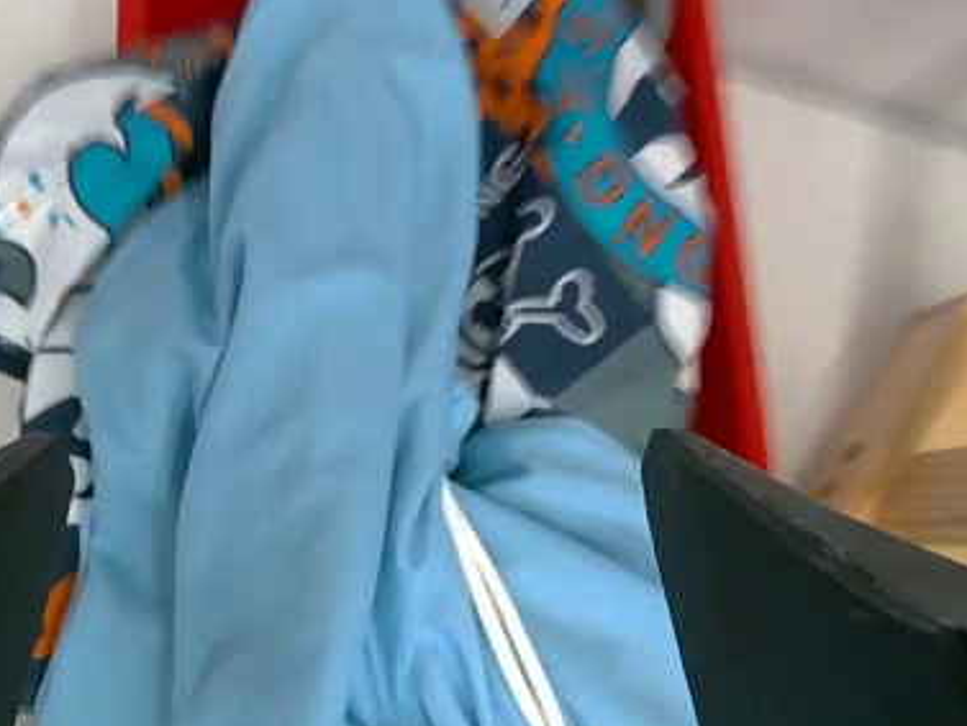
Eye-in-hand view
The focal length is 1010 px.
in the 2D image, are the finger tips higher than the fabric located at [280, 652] Yes.
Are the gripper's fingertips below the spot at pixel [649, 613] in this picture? No.
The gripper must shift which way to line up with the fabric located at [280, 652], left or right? The answer is left.
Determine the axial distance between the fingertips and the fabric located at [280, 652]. Around 3.9 centimetres forward.
